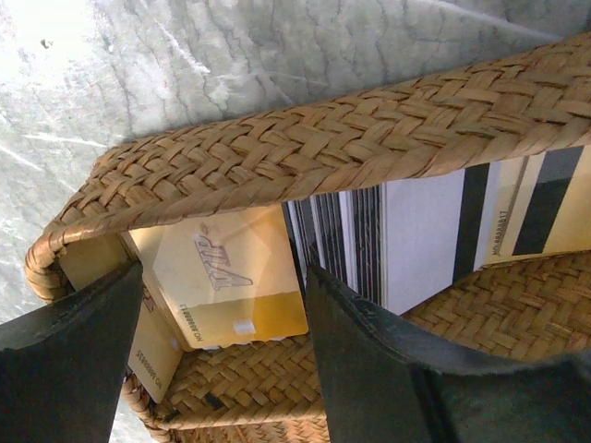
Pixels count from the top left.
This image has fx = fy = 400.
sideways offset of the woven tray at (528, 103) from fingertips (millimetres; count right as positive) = 79
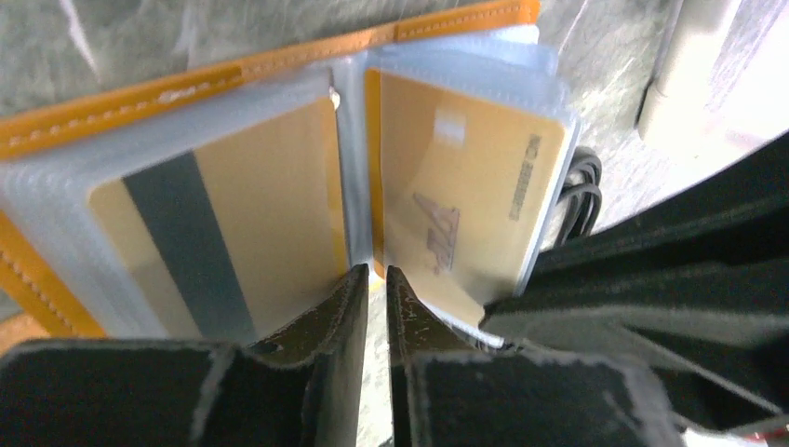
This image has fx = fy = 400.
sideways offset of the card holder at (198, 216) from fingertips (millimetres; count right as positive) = -34
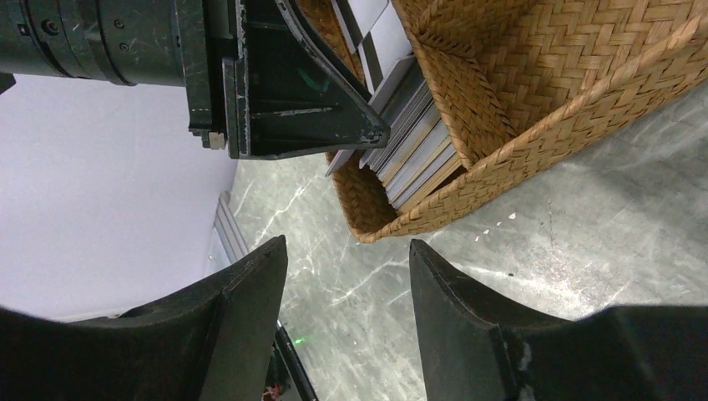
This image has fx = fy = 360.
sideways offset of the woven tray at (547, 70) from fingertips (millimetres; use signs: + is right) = 108
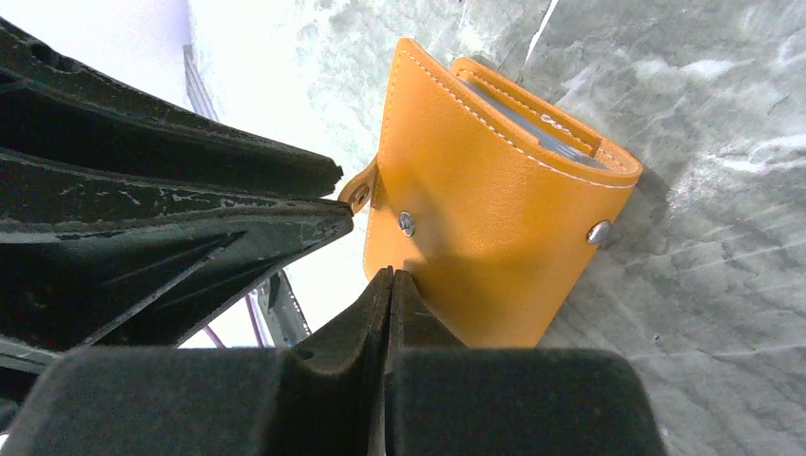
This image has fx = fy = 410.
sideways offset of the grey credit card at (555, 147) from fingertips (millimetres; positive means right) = 40
